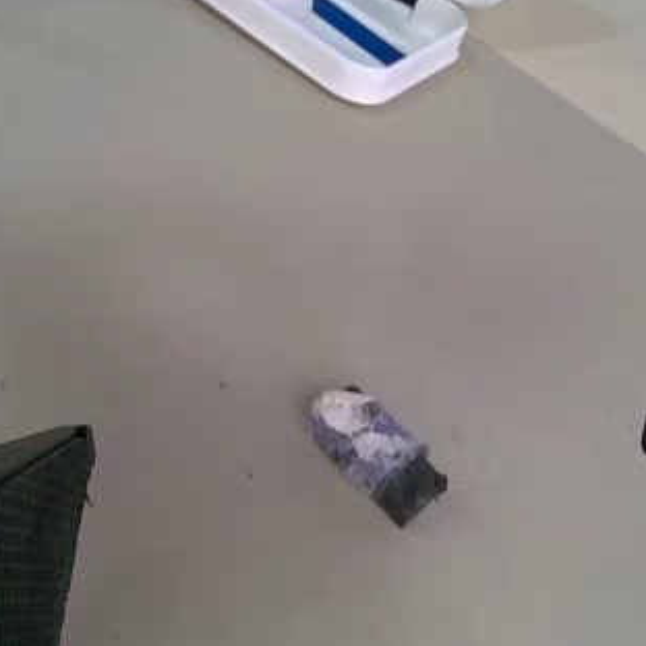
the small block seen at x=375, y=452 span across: 21 millimetres
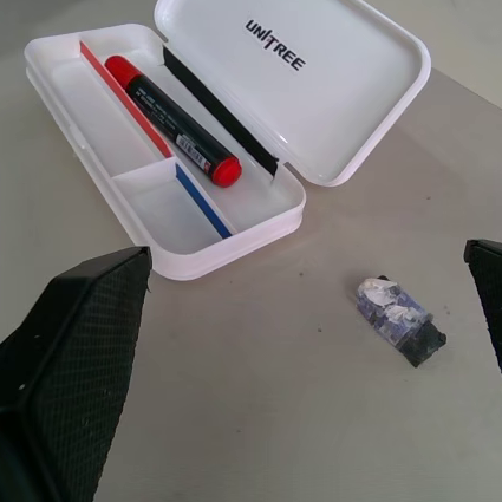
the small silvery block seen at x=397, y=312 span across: 22 millimetres
